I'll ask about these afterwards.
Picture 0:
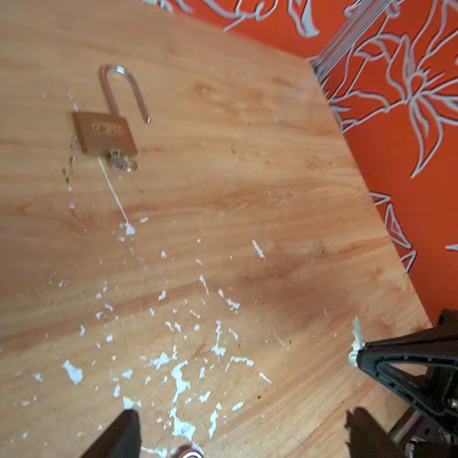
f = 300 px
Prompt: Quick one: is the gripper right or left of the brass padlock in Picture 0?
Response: right

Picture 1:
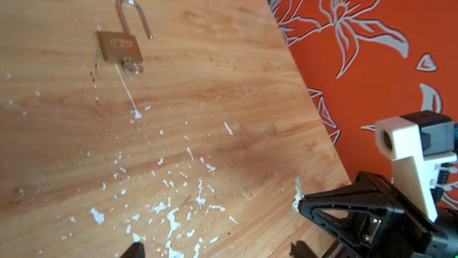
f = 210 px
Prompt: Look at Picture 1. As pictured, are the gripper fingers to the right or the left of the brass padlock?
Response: right

